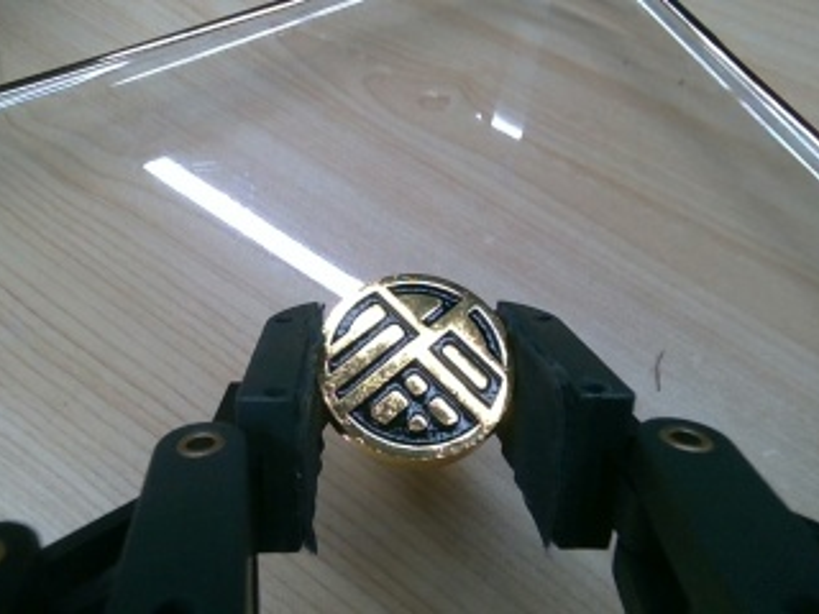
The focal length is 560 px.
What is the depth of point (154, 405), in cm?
13.4
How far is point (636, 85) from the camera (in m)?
0.174
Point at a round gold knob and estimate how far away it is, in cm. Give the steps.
Position in the image: (415, 374)
Endpoints: (415, 277), (415, 461)
Span in pixels = 461 − 277 = 184 px
Actual span ≈ 3.1 cm
Distance = focal length × actual span / span in pixels = 560 × 3.1 / 184 = 9.4 cm
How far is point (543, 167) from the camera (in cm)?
16.1
